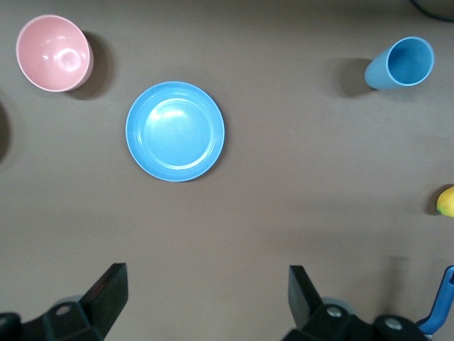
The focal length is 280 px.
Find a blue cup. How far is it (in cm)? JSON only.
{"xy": [402, 65], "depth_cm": 51.7}
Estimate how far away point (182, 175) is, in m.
0.57
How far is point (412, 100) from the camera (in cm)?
55.9
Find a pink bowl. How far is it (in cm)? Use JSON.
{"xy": [54, 53], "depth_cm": 54.0}
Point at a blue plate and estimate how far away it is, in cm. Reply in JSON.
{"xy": [175, 133], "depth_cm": 56.5}
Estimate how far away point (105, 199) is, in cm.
59.1
